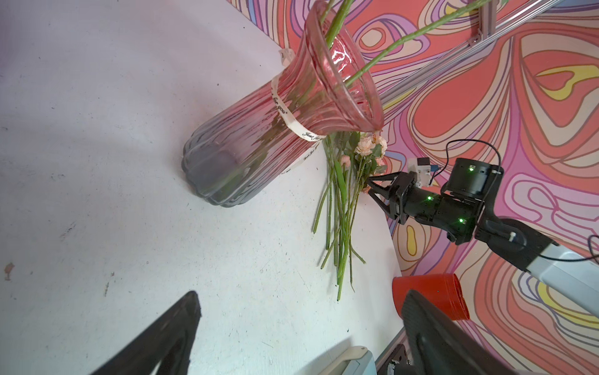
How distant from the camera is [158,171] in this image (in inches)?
9.26

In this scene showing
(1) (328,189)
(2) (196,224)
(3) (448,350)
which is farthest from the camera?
(1) (328,189)

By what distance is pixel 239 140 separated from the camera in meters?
0.199

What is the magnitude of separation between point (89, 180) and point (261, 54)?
15.86 inches

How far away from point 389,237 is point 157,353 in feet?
2.370

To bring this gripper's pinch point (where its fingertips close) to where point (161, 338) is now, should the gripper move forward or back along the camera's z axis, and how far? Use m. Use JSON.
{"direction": "back", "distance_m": 0.021}

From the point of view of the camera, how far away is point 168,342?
7.7cm

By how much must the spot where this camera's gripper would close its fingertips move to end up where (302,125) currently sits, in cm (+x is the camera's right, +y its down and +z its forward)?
(0.1, -9.6, 7.9)

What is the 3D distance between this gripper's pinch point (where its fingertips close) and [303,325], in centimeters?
27.1

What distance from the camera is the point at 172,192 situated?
23.9 cm

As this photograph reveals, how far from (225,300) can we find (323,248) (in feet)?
0.709

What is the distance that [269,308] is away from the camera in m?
0.285

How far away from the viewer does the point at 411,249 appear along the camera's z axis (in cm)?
72.6

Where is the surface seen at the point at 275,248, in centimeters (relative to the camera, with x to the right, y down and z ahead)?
(-4.0, 9.4, 32.7)

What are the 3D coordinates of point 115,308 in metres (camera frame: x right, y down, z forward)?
(-0.158, 0.099, 0.177)

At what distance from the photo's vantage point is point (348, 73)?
20.0 cm

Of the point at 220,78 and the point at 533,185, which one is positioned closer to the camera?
the point at 220,78

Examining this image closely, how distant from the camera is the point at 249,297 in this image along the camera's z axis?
26.9cm

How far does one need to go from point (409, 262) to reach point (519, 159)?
1.368ft

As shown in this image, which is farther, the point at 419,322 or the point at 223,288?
the point at 223,288

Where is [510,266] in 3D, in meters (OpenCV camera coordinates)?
(0.563, 0.208, 0.562)

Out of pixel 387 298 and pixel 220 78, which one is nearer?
pixel 220 78

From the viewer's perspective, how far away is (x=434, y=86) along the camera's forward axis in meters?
0.749

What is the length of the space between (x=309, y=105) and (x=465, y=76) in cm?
80.7

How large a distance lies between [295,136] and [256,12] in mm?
479

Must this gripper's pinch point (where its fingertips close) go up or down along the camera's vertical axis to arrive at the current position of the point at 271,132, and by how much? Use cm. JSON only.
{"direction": "up", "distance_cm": 9.4}

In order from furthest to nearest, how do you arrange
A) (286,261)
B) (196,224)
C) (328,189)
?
1. (328,189)
2. (286,261)
3. (196,224)
